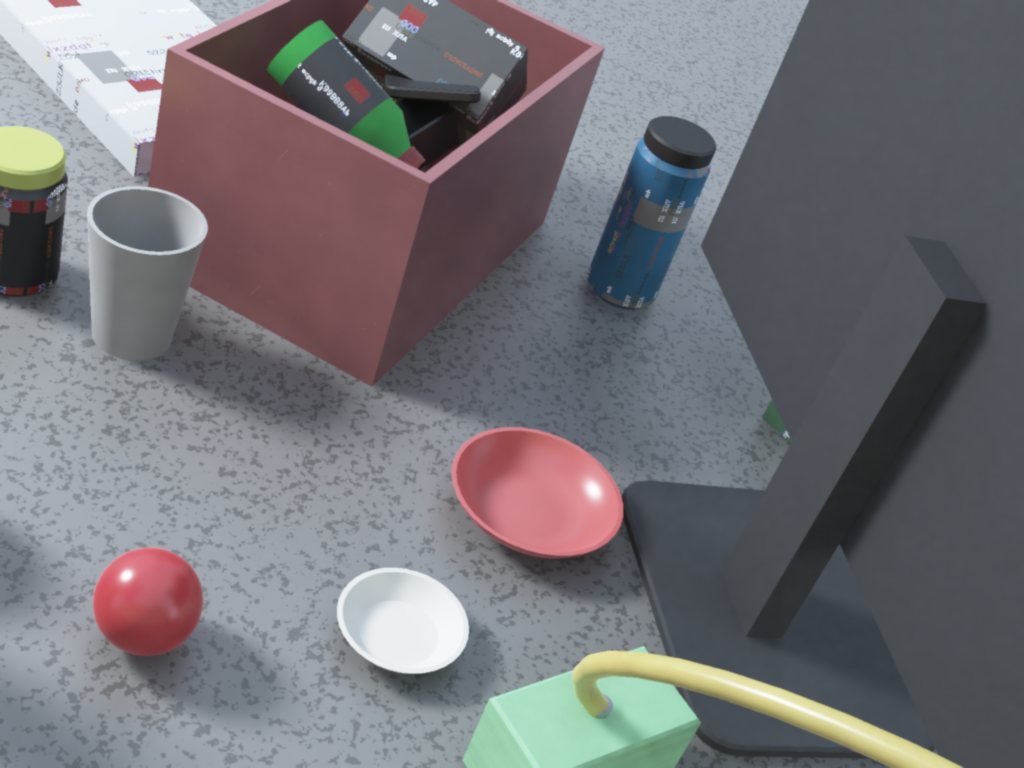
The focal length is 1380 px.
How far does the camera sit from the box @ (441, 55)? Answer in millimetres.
It's about 1016mm away.
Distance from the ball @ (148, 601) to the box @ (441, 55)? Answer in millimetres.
About 490mm.
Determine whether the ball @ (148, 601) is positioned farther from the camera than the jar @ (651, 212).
No
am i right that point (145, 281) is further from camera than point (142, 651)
Yes
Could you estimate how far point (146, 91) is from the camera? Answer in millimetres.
I'd estimate 1119mm.
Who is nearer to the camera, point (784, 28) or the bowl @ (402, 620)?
The nearer one is the bowl @ (402, 620).
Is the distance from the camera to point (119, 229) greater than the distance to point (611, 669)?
Yes
